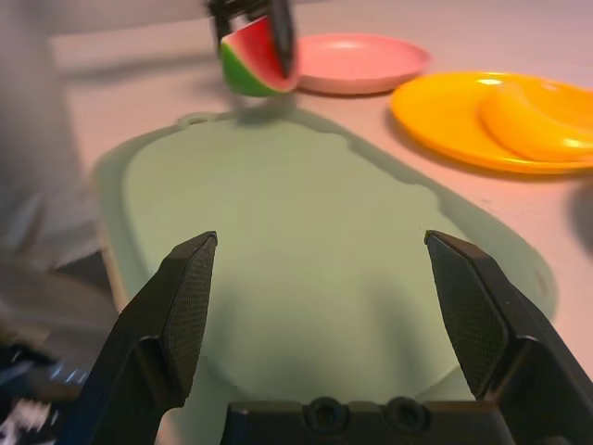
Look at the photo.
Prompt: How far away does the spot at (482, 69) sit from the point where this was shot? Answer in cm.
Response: The distance from the camera to the spot at (482, 69) is 43.6 cm.

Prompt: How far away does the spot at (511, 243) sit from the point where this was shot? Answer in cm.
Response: The distance from the camera to the spot at (511, 243) is 22.7 cm.

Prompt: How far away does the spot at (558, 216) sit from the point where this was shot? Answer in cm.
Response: The distance from the camera to the spot at (558, 216) is 24.5 cm.

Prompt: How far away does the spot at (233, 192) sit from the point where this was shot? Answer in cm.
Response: The distance from the camera to the spot at (233, 192) is 27.0 cm.

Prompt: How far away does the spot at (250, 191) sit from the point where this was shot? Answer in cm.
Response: The distance from the camera to the spot at (250, 191) is 27.1 cm.

